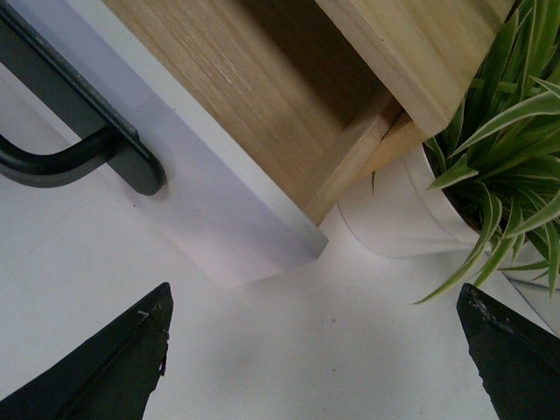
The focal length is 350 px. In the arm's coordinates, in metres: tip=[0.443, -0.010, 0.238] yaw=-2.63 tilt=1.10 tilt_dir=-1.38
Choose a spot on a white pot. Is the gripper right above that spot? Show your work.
White pot: pixel (395, 219)
Spot straight below the gripper: (144, 352)
Gap right in the image: about 0.192 m
Gap up in the image: about 0.126 m
Image right, in the arm's axes = (cos(yaw), sin(yaw)) = (cos(-2.63), sin(-2.63)) = (-0.872, -0.490)
Image up, in the arm's axes = (-sin(yaw), cos(yaw)) = (0.490, -0.872)
Move = gap right * image right + gap up * image up = 0.192 * (-0.872, -0.490) + 0.126 * (0.490, -0.872) = (-0.106, -0.204) m
Target = tip + move = (0.443, -0.010) + (-0.106, -0.204) = (0.337, -0.214) m
Length of the move = sqrt((-0.106)^2 + (-0.204)^2) = 0.230 m
Lined up (within 0.02 m)? 0.230 >= 0.02, so no
